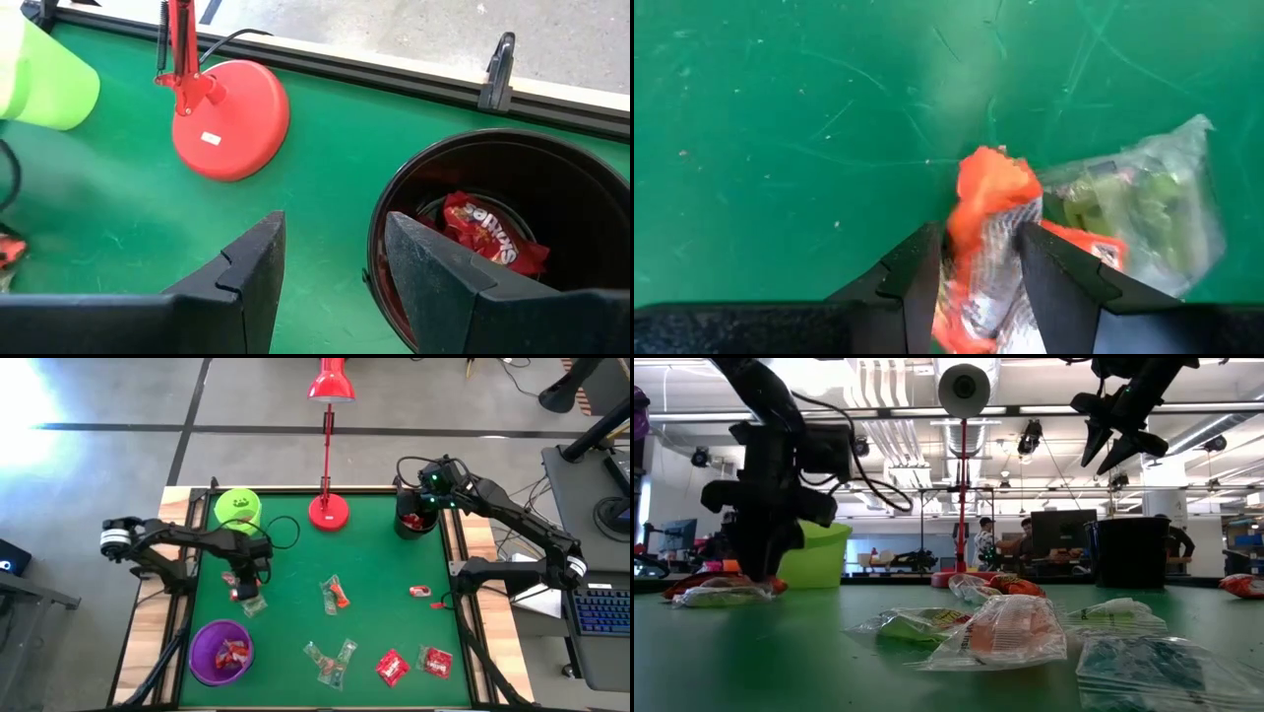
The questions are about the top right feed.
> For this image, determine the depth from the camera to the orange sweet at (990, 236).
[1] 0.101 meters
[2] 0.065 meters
1
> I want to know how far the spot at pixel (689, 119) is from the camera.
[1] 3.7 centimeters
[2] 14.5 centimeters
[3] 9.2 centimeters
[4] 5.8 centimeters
3
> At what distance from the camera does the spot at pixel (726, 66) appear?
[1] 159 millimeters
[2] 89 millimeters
2
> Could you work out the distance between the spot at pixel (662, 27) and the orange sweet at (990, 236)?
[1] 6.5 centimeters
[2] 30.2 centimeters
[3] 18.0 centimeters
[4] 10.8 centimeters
4
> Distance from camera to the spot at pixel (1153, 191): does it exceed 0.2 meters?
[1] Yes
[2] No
2
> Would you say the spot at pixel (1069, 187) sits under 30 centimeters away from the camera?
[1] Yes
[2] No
1
